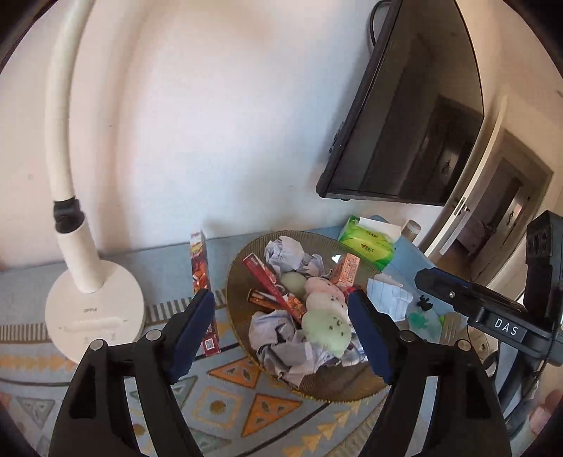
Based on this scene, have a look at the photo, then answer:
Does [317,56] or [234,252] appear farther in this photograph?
[234,252]

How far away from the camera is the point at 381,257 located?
463mm

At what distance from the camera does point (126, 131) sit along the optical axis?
0.612 feet

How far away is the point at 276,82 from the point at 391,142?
20.2 cm

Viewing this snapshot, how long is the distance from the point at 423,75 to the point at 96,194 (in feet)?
1.72

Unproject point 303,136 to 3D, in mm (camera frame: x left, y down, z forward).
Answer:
(-41, -164, 335)

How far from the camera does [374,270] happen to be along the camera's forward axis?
34.8 cm

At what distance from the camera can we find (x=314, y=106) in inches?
11.91

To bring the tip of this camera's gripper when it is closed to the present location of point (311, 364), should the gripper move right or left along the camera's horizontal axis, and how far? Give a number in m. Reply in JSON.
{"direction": "right", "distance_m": 0.029}

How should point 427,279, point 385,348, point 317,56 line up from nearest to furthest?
point 385,348, point 427,279, point 317,56

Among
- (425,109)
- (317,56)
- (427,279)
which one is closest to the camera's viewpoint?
(427,279)

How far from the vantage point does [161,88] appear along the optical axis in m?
0.18

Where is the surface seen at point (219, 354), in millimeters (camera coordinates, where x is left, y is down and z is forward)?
(74, 146, 229)

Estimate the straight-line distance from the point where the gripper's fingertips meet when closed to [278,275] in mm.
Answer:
153

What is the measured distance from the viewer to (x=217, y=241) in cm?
37.9

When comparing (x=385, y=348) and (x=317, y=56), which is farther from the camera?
(x=317, y=56)

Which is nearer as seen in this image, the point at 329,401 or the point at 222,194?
the point at 329,401

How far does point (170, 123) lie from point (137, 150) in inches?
2.13

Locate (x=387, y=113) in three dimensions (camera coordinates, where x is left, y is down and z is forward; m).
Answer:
(-0.157, -0.176, 0.248)

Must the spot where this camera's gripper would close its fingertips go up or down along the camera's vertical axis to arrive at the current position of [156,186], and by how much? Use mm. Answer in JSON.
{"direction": "up", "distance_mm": 101}

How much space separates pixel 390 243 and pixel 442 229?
140.6 cm

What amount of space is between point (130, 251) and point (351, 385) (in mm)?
368

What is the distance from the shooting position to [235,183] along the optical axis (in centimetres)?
32.9

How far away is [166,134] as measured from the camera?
0.22 meters

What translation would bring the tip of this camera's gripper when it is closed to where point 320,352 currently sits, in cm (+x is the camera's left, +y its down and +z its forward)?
(-3.6, 6.8, 3.7)

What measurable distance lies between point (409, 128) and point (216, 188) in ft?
1.13

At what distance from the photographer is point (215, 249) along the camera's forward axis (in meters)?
0.36
